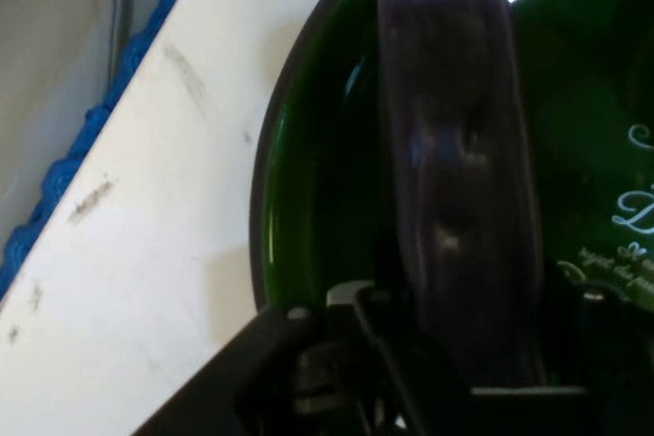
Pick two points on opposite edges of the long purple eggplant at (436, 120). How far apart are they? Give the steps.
Actual size ≈ 2.8 cm
Opposite edges: (388, 126), (520, 110)
Apparent size = √((520 − 388)² + (126 − 110)²) = 133 px
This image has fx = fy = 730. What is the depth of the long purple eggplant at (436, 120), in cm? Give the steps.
Distance = focal length × actual size ÷ apparent size = 730 × 2.8 ÷ 133 = 15.4 cm
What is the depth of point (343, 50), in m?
0.209
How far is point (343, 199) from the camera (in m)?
0.218
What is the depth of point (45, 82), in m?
0.554
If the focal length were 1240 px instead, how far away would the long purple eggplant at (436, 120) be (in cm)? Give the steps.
Distance = focal length × actual size ÷ apparent size = 1240 × 2.8 ÷ 133 = 26.1 cm
